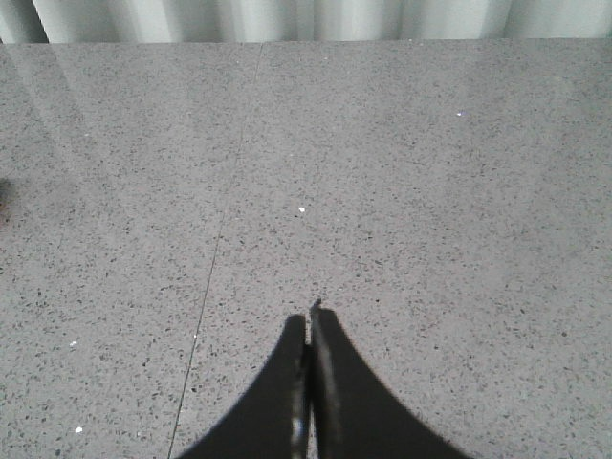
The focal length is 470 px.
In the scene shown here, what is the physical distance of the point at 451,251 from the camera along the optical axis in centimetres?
35.1

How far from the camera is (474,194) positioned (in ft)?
1.290

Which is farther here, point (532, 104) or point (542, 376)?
point (532, 104)

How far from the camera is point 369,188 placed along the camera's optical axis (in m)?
0.402

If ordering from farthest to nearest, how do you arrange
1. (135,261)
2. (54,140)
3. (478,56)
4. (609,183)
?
1. (478,56)
2. (54,140)
3. (609,183)
4. (135,261)

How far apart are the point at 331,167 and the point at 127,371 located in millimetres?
233

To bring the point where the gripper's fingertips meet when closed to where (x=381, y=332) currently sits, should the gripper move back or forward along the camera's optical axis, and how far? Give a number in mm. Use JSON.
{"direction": "forward", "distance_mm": 189}

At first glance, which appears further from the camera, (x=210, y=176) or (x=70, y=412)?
(x=210, y=176)

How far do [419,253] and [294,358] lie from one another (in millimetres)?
275

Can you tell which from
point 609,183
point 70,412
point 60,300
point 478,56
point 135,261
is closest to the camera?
point 70,412

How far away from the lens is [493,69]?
0.536 metres

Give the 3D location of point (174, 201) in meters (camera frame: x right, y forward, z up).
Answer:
(-0.108, 0.396, 0.014)

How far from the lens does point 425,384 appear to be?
0.922 ft

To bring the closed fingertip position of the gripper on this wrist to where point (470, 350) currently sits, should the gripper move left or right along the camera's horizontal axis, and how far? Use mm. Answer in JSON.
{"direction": "right", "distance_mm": 102}

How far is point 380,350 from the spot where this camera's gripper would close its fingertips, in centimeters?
19.3

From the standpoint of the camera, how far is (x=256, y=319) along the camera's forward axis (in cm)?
31.4

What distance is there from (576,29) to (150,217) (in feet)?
1.821

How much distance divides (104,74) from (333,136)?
11.32 inches

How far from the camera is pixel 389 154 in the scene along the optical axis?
1.422 ft

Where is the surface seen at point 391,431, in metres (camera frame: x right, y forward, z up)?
(0.012, 0.066, -0.030)

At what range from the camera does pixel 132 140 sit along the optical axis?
1.503ft

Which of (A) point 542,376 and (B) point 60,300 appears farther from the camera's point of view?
(B) point 60,300

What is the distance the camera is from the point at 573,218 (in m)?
0.372

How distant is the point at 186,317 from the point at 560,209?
29.9 cm

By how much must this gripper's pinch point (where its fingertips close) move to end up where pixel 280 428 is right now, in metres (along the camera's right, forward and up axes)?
(-0.006, -0.049, 0.002)

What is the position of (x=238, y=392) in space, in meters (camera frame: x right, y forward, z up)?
(-0.038, 0.280, -0.103)

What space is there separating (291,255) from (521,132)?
26.4 cm
